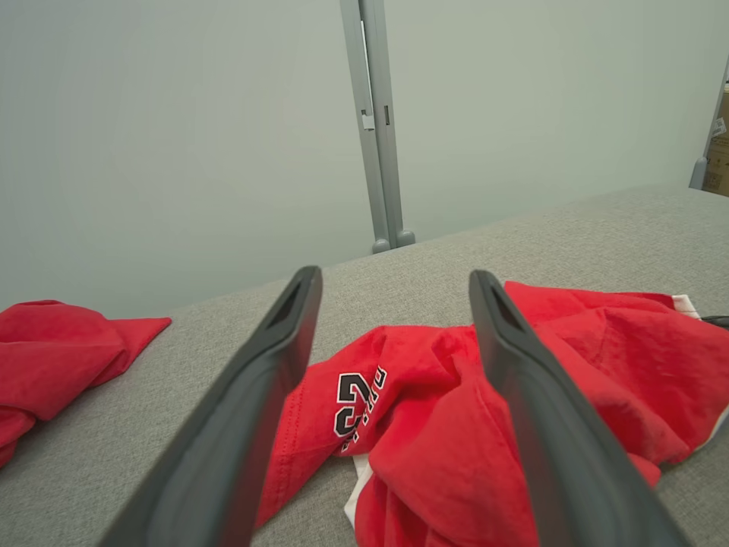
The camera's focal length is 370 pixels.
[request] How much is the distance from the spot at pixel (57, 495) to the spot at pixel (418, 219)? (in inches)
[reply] about 26.6 in
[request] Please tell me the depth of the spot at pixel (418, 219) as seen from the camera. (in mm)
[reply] about 777 mm
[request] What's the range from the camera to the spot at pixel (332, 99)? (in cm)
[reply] about 59.1 cm
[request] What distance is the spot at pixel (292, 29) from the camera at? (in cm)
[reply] about 52.1 cm
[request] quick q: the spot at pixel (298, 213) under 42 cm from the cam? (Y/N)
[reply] N
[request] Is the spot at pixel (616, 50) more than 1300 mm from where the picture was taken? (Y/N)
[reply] N
